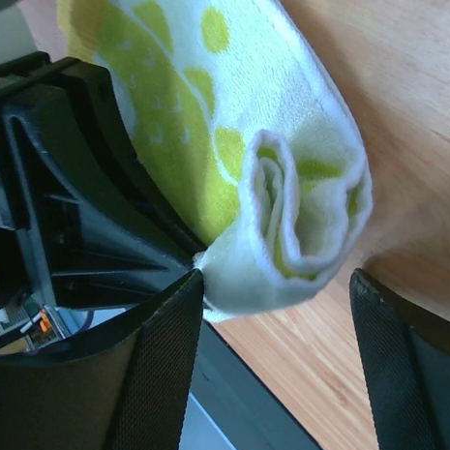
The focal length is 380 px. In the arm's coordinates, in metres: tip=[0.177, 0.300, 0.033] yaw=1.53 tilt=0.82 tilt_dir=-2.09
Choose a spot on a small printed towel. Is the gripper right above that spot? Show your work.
Small printed towel: at (240, 125)
Going straight down, the gripper lands at: (277, 281)
Gap right in the picture ≈ -0.025 m
Gap up in the picture ≈ 0.057 m
Picture right, in the arm's axes = (cos(yaw), sin(yaw)) = (cos(1.53), sin(1.53)) = (0.041, 0.999)
Picture up, in the arm's axes = (-sin(yaw), cos(yaw)) = (-0.999, 0.041)
Move = gap right × picture right + gap up × picture up = -0.025 × (0.041, 0.999) + 0.057 × (-0.999, 0.041) = (-0.058, -0.023) m
Goal = tip + move = (0.177, 0.300) + (-0.058, -0.023) = (0.119, 0.277) m
Distance to move = √((-0.058)² + (-0.023)²) = 0.062 m
Lined up (within 0.02 m)? 0.062 ≥ 0.02, so no
